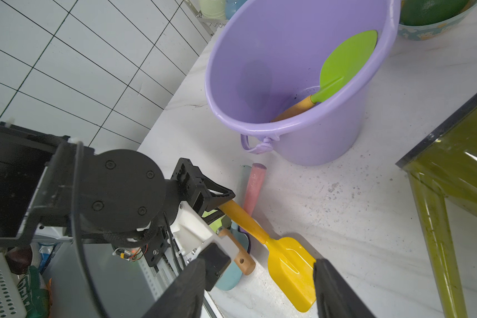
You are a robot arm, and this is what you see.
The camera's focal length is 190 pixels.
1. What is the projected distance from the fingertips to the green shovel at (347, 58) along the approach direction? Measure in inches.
8.0 in.
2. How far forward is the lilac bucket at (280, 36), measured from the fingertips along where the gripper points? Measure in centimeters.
27.4 cm.
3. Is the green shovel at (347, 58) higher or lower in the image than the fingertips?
Higher.
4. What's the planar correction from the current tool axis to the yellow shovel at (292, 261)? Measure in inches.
1.8 in to the right / 6.1 in down.
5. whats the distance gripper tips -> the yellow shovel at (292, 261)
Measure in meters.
0.201 m.
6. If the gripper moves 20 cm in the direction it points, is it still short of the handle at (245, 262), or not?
Nope.
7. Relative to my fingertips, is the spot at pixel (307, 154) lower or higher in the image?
Higher.
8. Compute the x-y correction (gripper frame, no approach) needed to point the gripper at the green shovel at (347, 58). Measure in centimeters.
11.0 cm to the right / 9.2 cm up.
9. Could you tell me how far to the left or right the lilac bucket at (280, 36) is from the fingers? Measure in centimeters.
3.0 cm to the right.
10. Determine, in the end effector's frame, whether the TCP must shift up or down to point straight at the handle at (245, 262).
Down.
